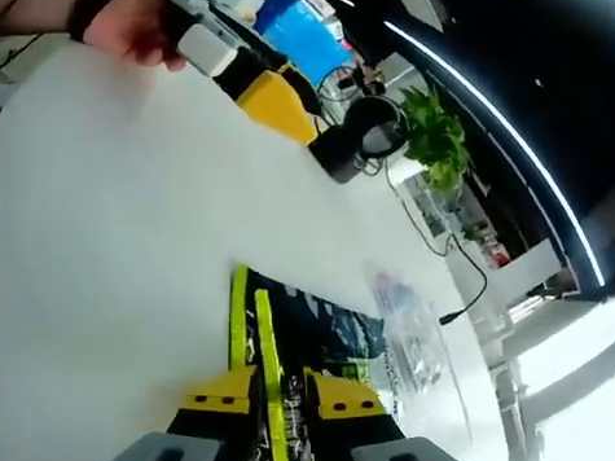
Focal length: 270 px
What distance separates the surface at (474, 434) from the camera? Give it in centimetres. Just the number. 33.5
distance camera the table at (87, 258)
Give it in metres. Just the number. 0.089
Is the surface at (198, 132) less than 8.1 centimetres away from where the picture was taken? No
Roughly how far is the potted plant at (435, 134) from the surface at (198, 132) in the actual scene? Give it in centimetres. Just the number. 71.9
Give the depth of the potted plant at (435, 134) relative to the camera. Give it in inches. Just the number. 27.9
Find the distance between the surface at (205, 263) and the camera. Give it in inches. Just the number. 5.6
